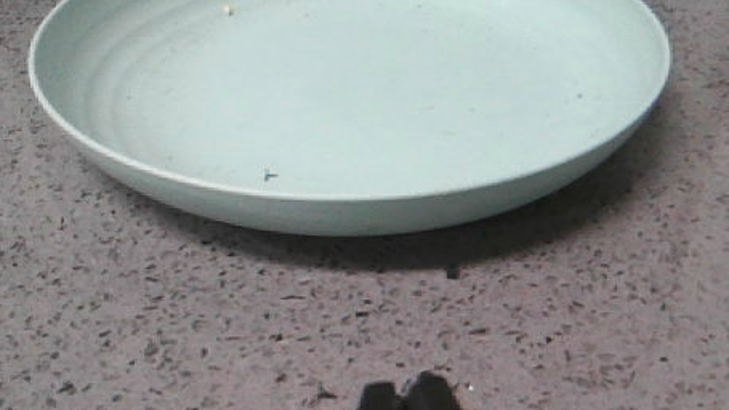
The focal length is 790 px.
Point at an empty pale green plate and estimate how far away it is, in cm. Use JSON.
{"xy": [345, 66], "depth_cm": 28.7}
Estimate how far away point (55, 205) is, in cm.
22.2
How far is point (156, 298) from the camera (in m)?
0.19
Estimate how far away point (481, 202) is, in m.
0.20
